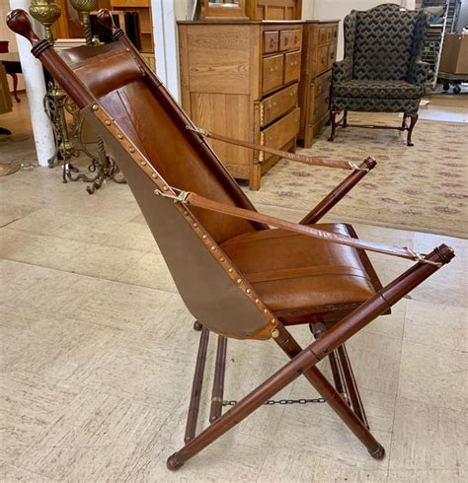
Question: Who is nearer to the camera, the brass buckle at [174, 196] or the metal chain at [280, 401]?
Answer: brass buckle

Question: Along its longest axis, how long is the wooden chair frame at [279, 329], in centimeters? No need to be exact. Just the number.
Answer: 121

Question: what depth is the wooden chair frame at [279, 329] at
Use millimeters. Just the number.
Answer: 1544

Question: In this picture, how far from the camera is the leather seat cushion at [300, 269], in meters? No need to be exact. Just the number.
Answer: 1.66

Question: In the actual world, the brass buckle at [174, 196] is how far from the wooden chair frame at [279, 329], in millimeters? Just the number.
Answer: 363

